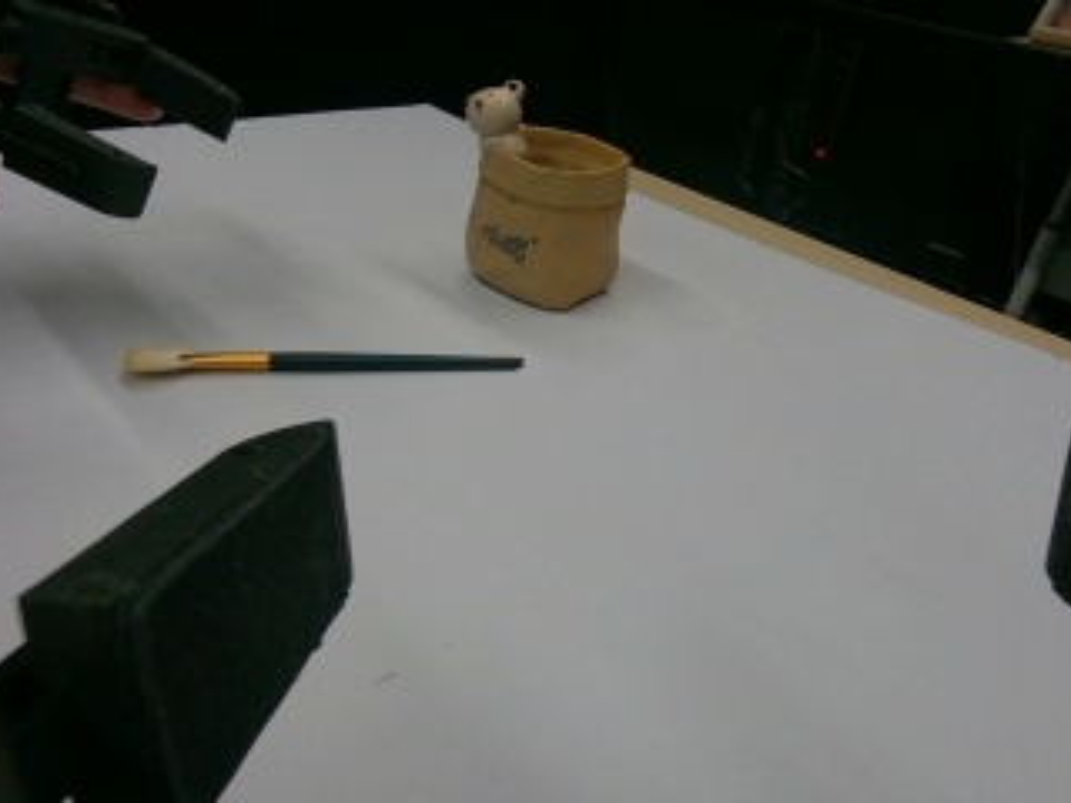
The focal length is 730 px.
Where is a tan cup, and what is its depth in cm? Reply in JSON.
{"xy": [550, 195], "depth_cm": 35.4}
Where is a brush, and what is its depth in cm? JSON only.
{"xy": [145, 359], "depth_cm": 29.5}
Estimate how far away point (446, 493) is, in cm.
26.5
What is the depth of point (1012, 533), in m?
0.285
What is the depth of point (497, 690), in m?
0.202
